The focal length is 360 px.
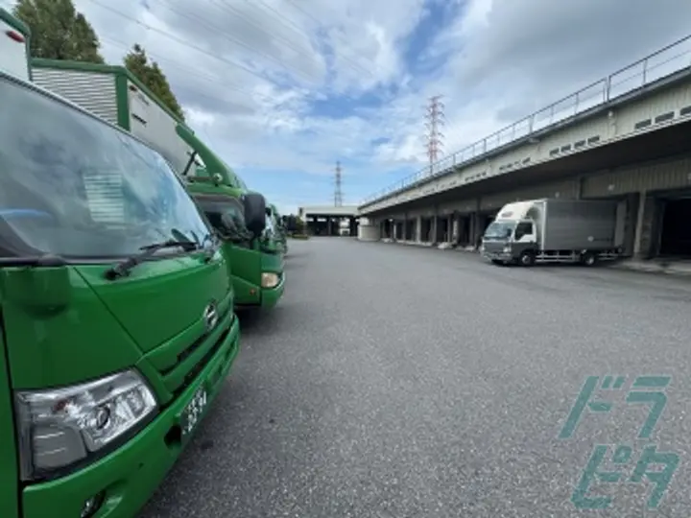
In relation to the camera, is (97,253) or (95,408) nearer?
(95,408)

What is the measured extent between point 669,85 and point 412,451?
1588 centimetres

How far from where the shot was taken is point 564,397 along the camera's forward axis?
342 centimetres

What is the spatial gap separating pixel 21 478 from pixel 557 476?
8.95ft

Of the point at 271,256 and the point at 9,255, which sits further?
the point at 271,256

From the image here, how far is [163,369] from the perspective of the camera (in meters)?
1.70

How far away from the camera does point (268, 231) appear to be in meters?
5.81

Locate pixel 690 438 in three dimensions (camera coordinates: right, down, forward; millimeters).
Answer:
(2587, 1349, 2713)

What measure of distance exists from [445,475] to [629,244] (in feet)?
67.7

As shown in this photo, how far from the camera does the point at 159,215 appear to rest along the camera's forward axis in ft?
7.75

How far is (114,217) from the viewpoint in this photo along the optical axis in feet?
6.30

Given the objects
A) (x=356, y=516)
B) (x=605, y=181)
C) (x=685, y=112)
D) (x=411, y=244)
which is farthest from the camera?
(x=411, y=244)

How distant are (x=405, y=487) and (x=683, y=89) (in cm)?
1591

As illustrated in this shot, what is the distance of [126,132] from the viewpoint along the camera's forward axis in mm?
2547

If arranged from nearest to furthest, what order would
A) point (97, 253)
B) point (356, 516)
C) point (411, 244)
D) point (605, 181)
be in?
point (97, 253)
point (356, 516)
point (605, 181)
point (411, 244)

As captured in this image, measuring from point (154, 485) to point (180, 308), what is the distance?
0.80m

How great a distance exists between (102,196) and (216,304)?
3.17 ft

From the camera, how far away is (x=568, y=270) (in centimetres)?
1541

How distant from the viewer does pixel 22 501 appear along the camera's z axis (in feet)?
3.66

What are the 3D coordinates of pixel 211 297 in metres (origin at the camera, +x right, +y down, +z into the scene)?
(-0.89, 0.26, 2.42)

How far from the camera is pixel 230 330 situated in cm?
294

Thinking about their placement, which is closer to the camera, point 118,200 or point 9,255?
point 9,255

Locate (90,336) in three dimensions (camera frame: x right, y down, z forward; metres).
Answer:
(-0.91, 0.27, 1.29)
